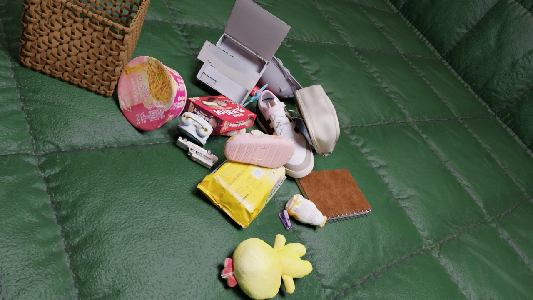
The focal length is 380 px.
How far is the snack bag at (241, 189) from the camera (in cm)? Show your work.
Opposite edges: (284, 167), (236, 223)
Actual size across the view ≈ 18.7 cm
Size in the image = √((284 − 236)² + (223 − 167)²) = 74 px
Depth = focal length × actual size / size in the image = 380 × 18.7 / 74 = 96.0 cm
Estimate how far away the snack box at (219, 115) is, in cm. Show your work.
Opposite edges: (188, 98), (241, 128)
Actual size across the view ≈ 17.2 cm
Size in the image = √((241 − 188)² + (128 − 98)²) = 61 px
Depth = focal length × actual size / size in the image = 380 × 17.2 / 61 = 107.1 cm
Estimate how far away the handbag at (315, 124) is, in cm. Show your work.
Opposite edges: (304, 87), (331, 153)
Actual size across the view ≈ 20.9 cm
Size in the image = √((331 − 304)² + (153 − 87)²) = 71 px
Depth = focal length × actual size / size in the image = 380 × 20.9 / 71 = 111.9 cm
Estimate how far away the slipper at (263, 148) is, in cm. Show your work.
Opposite edges: (225, 142), (292, 155)
Actual size across the view ≈ 17.4 cm
Size in the image = √((292 − 225)² + (155 − 142)²) = 68 px
Depth = focal length × actual size / size in the image = 380 × 17.4 / 68 = 97.2 cm
